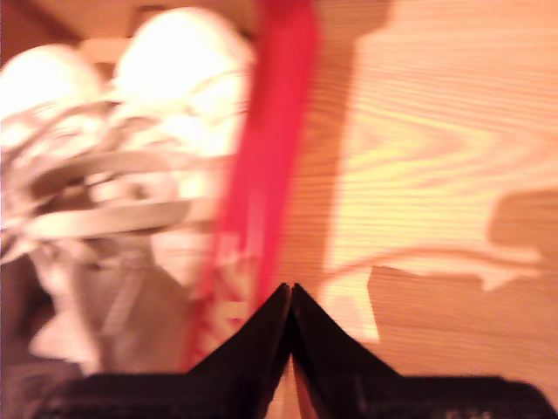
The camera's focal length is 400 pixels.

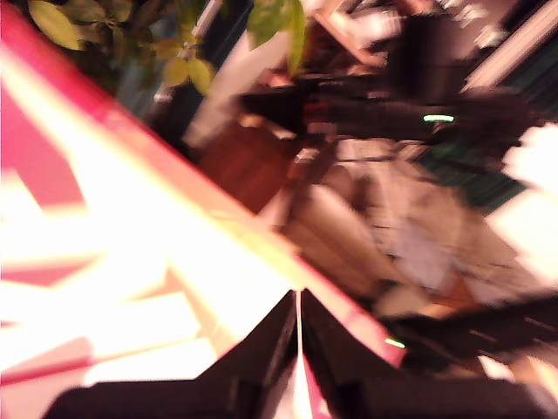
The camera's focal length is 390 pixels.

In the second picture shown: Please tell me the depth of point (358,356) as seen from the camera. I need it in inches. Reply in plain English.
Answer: Somewhere near 3.4 in.
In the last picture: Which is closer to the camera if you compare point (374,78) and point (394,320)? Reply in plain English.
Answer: Going with point (374,78).
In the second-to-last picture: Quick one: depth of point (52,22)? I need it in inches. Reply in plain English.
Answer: I'd estimate 11.0 in.
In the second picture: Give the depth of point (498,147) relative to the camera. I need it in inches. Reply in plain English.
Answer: Looks like 14.8 in.
